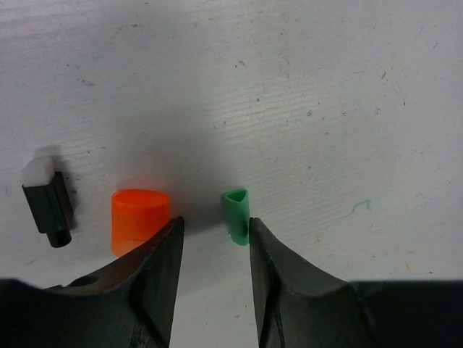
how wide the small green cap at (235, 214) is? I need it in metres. About 0.014 metres
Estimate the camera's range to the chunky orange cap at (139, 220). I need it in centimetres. About 13.0 centimetres
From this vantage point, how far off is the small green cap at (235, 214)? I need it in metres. About 0.153 metres
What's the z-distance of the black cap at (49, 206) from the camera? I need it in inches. About 4.6 inches
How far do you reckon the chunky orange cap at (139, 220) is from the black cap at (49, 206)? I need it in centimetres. About 3.7 centimetres
